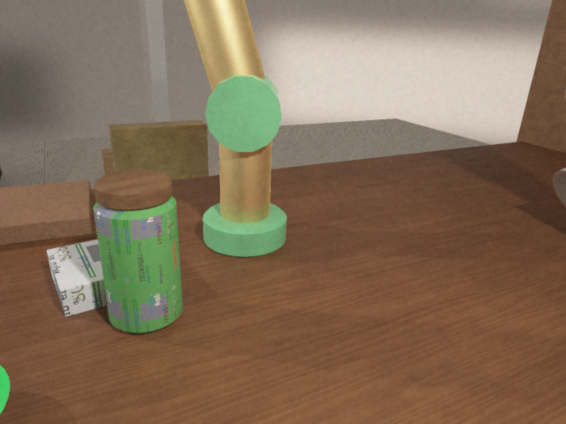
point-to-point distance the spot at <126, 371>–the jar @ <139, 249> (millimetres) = 89
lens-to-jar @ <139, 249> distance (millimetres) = 317
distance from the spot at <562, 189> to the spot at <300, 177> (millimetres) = 384
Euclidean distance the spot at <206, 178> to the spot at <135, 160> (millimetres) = 1117
